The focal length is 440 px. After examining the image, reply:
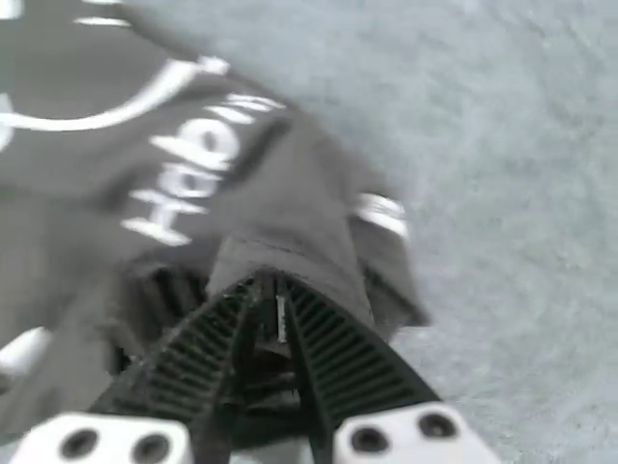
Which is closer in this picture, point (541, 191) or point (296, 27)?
point (296, 27)

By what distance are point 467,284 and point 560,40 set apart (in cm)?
9.7

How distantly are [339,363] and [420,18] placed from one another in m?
0.119

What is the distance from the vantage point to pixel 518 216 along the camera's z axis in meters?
0.176

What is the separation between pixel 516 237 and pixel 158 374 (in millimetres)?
148

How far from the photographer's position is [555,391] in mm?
205

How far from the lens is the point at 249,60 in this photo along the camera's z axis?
149 mm

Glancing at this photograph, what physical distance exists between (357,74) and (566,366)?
0.162 m

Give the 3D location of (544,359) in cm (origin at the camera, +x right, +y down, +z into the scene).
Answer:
(10.8, 5.9, 19.8)

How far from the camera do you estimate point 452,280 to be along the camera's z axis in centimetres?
18.2

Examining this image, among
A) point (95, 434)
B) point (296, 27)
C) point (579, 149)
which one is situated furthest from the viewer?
point (579, 149)

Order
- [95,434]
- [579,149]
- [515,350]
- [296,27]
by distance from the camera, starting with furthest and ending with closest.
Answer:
[515,350] → [579,149] → [296,27] → [95,434]

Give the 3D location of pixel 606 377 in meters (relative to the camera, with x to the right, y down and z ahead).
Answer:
(0.142, 0.070, 0.205)

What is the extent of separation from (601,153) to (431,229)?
2.82 inches

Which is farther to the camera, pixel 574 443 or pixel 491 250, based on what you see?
pixel 574 443

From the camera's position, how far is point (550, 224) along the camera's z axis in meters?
0.178

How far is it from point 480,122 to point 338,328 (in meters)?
0.102

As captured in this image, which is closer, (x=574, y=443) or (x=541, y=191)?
(x=541, y=191)

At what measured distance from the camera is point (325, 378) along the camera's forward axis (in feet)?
0.298

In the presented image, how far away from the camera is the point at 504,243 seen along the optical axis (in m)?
0.179

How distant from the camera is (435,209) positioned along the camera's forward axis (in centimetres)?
17.2

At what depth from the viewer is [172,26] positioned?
0.144 meters

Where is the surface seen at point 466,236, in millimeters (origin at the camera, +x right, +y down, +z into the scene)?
(66, 4, 177)
